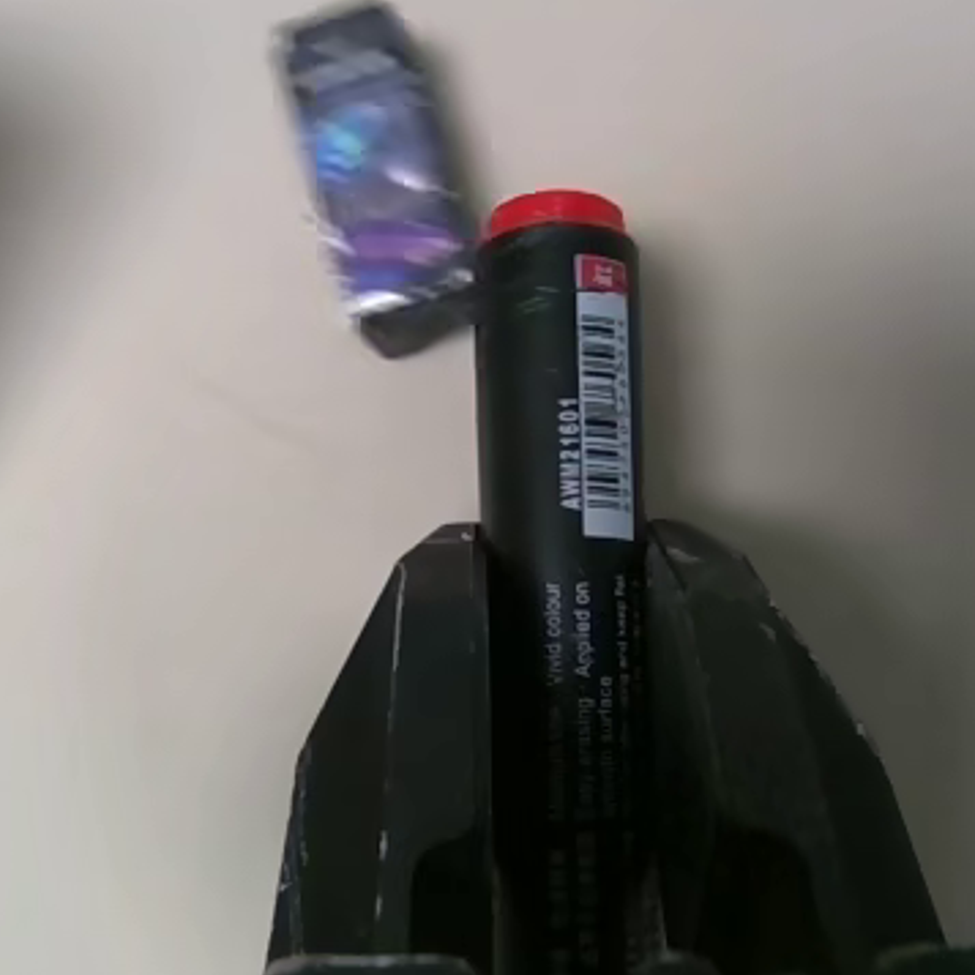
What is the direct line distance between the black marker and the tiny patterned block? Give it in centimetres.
4.7 cm

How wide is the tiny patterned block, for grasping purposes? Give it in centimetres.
1.9 cm

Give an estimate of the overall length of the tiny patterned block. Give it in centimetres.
4.6 cm

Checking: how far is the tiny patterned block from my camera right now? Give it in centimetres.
13.5 cm

